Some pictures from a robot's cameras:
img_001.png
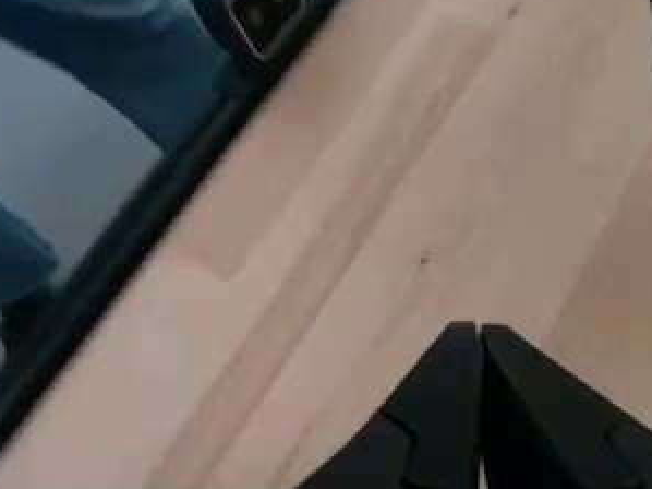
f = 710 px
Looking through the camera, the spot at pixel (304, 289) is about 33.2 cm away.
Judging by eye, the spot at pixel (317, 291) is 32.9 cm from the camera.
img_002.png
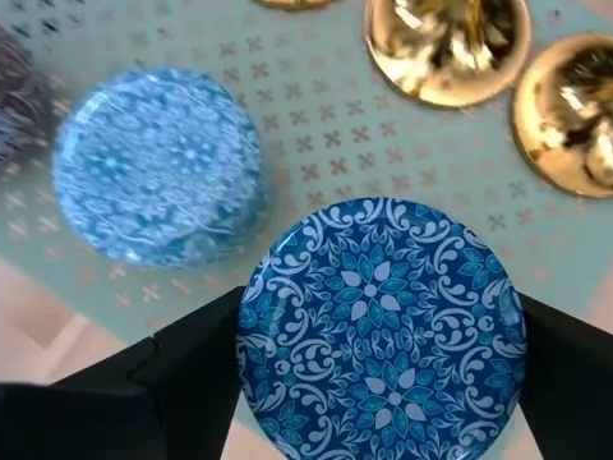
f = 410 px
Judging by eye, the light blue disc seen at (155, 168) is 12.5 cm from the camera.
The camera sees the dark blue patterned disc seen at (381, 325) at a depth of 8.5 cm.
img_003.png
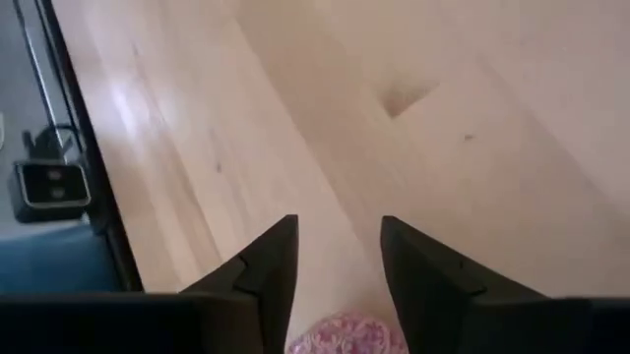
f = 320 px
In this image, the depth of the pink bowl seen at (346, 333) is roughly 16.1 cm.
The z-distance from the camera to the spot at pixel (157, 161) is 25.1 cm.
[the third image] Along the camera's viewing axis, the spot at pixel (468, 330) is 5.8 cm out.
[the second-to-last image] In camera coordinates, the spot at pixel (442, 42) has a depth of 15.7 cm.
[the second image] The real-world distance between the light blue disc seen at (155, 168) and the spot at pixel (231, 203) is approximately 2.5 cm.
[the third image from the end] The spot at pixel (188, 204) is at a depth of 37.2 cm.
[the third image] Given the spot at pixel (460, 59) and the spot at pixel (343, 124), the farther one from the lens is the spot at pixel (343, 124).
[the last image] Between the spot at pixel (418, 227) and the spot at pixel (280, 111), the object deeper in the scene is the spot at pixel (280, 111).
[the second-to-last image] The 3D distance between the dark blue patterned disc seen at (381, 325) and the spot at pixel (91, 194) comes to 9.3 cm.
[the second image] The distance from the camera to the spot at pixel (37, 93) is 15.6 cm.
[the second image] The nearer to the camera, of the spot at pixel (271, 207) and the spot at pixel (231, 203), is the spot at pixel (231, 203).
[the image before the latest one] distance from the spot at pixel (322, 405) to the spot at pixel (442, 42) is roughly 13.9 cm
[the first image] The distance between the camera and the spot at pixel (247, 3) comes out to 35.1 cm.
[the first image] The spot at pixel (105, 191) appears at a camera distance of 136.0 cm.
